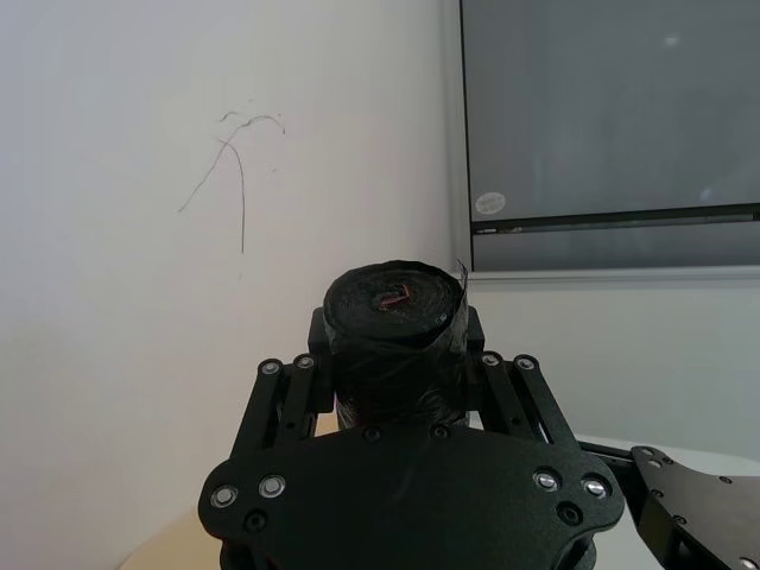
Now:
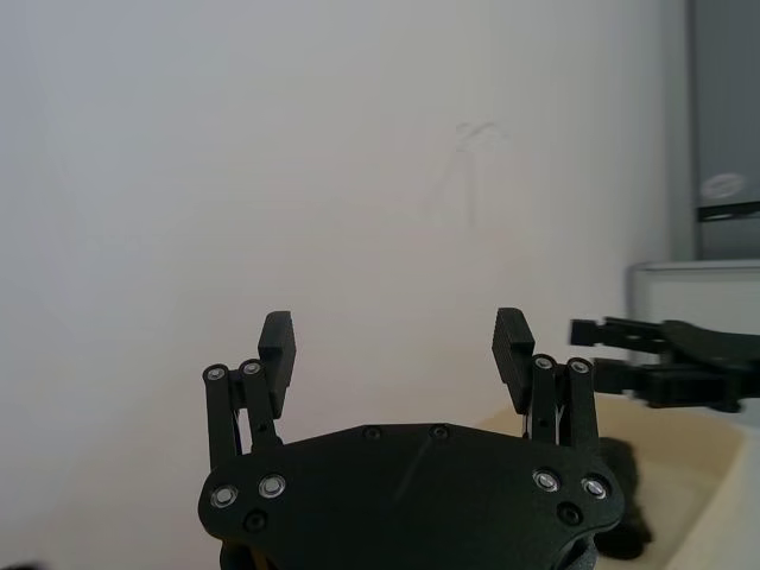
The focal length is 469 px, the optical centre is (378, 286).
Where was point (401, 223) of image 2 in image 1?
[142, 228]
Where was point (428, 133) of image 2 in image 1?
[180, 115]
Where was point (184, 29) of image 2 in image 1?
out of view
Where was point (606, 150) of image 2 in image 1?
[393, 160]
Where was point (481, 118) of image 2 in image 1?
[254, 107]
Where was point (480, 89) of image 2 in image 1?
[253, 73]
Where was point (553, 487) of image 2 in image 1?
on the gripper
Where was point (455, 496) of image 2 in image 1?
on the gripper
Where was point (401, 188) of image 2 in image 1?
[141, 182]
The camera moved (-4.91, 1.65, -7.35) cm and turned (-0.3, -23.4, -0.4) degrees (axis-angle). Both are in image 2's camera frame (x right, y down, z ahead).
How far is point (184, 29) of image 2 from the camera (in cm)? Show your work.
Same point in image 1: out of view, so can't triangulate
Estimated depth ≈ 32.8 cm
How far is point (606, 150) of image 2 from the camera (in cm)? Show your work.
Same point in image 1: (393, 160)
Lens distortion: small
Without the rotation = (393, 160) rotated by (0.3, 23.4, 0.4) degrees = (600, 145)
Shift in x = 600 - 606 = -6 px, too small to triangulate
Estimated depth ≈ 81.1 cm
